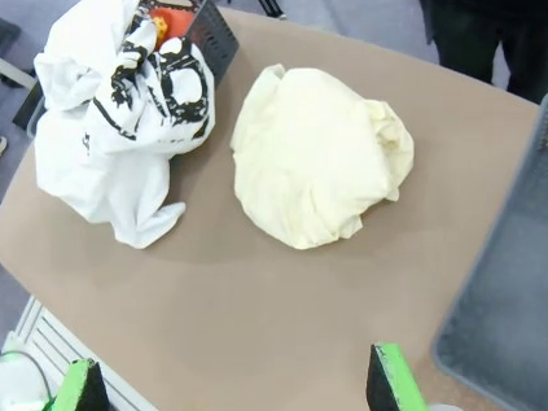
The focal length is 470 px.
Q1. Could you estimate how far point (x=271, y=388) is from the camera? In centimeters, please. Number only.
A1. 55.6

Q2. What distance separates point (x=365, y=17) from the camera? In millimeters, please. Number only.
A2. 1682

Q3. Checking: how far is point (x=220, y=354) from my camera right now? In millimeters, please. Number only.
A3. 592

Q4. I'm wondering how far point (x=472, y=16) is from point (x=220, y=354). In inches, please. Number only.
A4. 26.2

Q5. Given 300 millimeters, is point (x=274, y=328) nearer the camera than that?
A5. No

